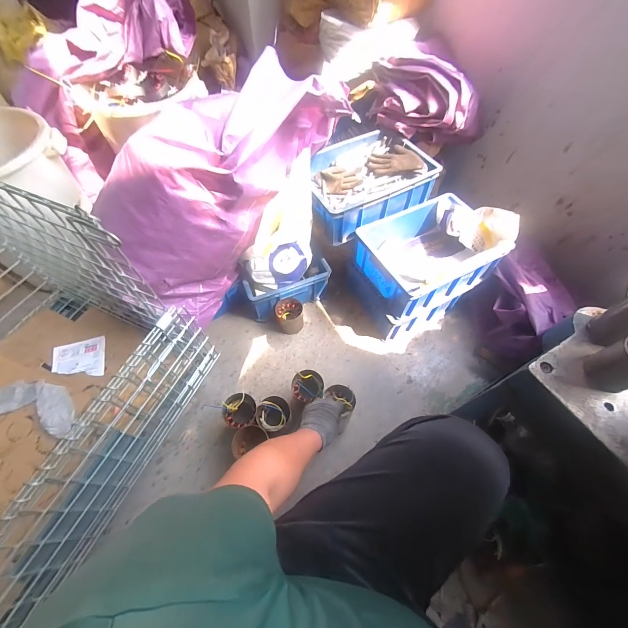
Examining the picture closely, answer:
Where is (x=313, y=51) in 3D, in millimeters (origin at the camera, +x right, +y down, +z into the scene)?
(-1, -1101, 1249)

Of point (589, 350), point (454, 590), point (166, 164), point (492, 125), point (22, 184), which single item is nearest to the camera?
point (589, 350)

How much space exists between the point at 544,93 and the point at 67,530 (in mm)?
1687

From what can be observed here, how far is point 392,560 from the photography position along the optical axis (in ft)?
1.297

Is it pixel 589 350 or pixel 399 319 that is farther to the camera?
pixel 399 319

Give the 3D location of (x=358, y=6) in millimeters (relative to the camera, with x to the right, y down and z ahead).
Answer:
(155, -1069, 1036)

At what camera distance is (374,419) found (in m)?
0.882

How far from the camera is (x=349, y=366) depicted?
3.245 ft

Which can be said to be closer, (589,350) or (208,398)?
(589,350)

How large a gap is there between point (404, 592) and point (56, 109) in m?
1.579

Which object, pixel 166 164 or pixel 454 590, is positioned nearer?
pixel 166 164

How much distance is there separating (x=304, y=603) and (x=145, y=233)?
2.347 feet

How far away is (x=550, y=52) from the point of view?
0.899 meters

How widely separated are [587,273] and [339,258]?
0.883 metres

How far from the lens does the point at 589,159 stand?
0.934 meters

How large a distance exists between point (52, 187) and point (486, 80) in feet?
4.787

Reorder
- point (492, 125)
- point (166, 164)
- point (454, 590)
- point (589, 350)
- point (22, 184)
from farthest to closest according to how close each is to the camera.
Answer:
point (492, 125) > point (22, 184) > point (454, 590) > point (166, 164) > point (589, 350)

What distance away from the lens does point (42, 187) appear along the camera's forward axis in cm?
83.1

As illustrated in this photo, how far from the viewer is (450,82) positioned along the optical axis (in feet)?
2.907

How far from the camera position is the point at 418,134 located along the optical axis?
109.7 centimetres

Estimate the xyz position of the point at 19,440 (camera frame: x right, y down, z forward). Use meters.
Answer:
(-0.725, 0.311, 0.733)

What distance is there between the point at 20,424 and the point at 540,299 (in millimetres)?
1442

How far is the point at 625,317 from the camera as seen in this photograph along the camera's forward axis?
51.8 cm
